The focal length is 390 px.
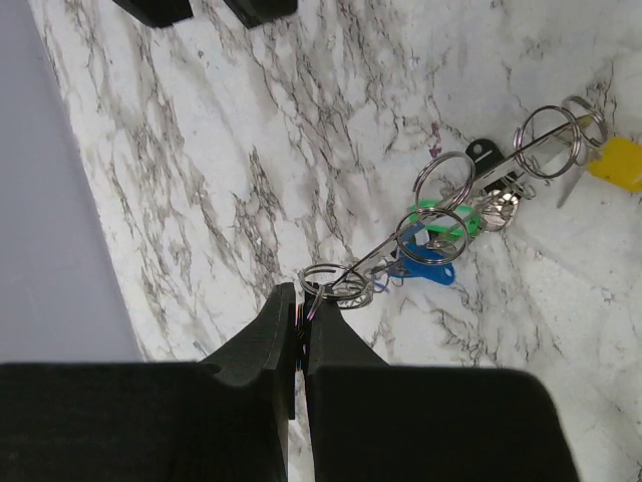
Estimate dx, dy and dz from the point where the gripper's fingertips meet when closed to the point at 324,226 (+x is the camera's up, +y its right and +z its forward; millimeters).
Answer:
(36, 7, 198)

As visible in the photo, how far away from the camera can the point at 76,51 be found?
0.480 m

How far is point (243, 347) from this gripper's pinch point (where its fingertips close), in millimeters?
63

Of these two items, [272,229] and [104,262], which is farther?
[104,262]

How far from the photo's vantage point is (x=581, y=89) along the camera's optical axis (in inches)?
8.73

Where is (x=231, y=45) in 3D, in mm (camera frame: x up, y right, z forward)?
(178, -83, 348)

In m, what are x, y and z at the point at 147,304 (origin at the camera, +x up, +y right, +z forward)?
(-0.084, -0.251, 0.558)

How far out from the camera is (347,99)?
0.990ft

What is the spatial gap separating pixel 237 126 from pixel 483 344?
0.286m

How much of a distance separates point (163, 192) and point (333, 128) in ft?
0.818

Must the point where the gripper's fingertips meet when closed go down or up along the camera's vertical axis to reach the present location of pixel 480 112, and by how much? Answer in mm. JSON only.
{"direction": "up", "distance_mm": 105}

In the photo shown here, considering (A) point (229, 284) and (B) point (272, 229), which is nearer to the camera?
(B) point (272, 229)

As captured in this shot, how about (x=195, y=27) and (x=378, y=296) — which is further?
(x=195, y=27)

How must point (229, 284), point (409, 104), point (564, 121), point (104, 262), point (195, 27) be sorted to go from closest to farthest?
point (564, 121), point (409, 104), point (195, 27), point (229, 284), point (104, 262)

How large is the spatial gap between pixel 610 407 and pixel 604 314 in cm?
6.7

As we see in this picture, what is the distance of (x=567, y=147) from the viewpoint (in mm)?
232

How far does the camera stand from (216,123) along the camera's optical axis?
38.4cm

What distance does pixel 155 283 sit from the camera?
0.529 meters

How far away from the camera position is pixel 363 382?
33mm

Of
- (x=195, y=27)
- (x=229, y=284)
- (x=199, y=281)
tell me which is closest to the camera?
(x=195, y=27)

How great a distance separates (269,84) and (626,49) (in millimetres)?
248

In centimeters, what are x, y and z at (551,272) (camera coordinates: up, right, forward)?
(-1.8, 15.0, 25.7)

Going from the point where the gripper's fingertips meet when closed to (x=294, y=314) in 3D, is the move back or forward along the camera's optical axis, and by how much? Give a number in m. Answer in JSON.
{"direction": "back", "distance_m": 0.035}

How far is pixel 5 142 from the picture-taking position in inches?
19.35

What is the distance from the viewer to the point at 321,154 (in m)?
0.328

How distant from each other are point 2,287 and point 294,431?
552 mm

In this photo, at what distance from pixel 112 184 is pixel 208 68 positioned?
0.243m
